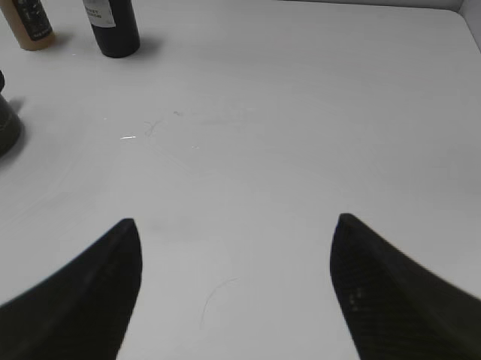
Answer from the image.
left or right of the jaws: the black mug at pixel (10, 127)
left

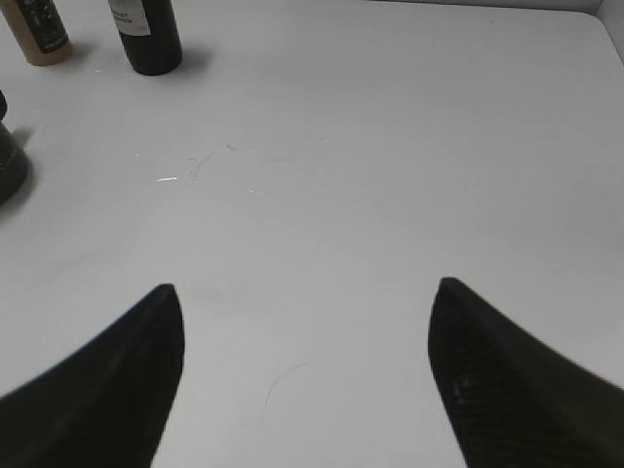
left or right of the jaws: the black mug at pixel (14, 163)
left

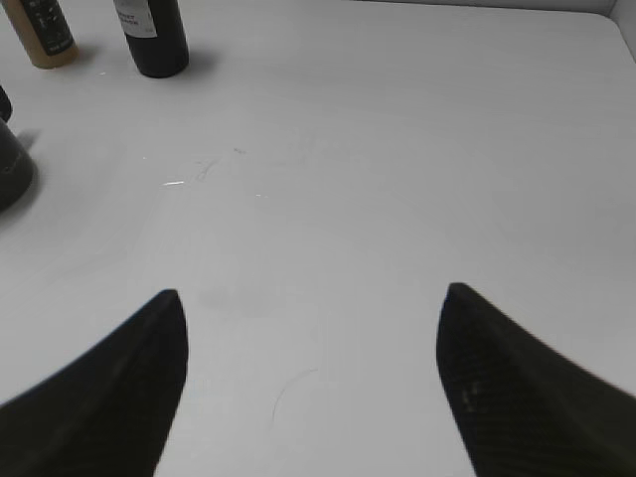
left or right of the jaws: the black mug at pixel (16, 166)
left

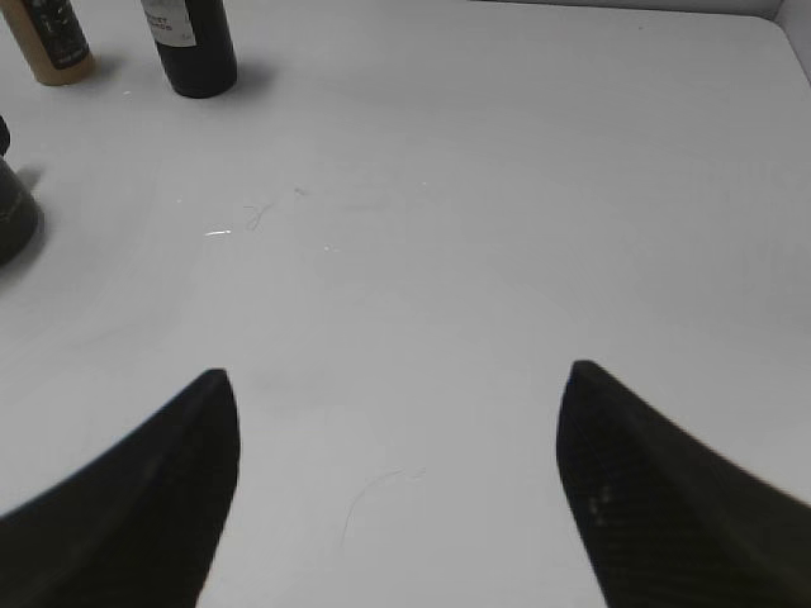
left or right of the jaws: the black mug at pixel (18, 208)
left

